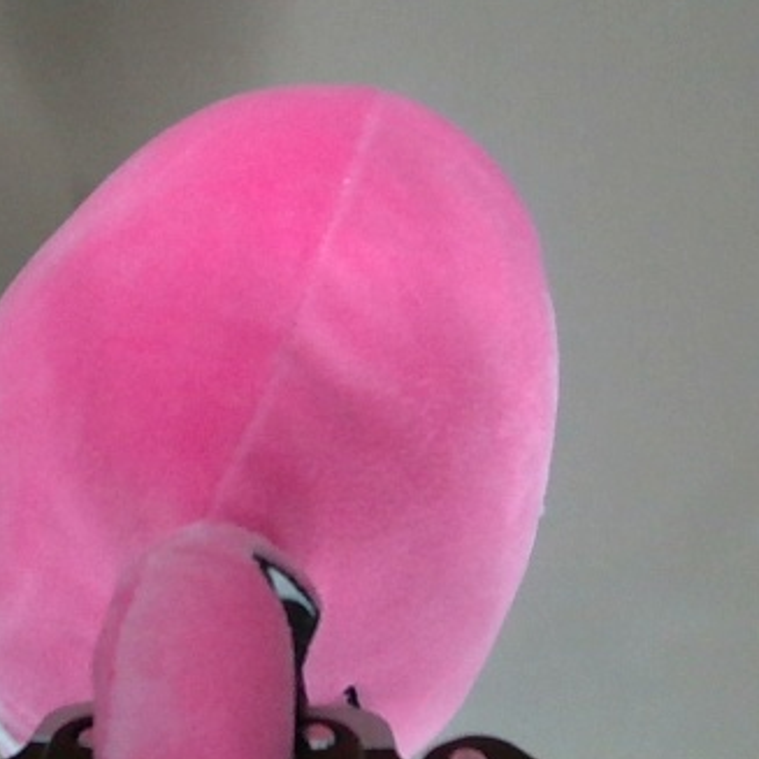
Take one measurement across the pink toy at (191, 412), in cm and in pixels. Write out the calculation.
Physical span ~ 12.9 cm
Opposite edges: (42, 249), (459, 704)
Apparent span = sqrt((459 - 42)**2 + (704 - 249)**2) = 617 px
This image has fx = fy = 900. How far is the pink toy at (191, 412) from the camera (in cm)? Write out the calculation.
Distance from the camera = focal length * physical span / apparent span = 900 * 12.9 / 617 = 18.8 cm
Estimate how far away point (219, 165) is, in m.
0.196
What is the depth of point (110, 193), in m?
0.200
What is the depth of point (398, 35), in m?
0.434
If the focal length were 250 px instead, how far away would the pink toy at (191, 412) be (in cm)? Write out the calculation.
Distance from the camera = focal length * physical span / apparent span = 250 * 12.9 / 617 = 5.2 cm
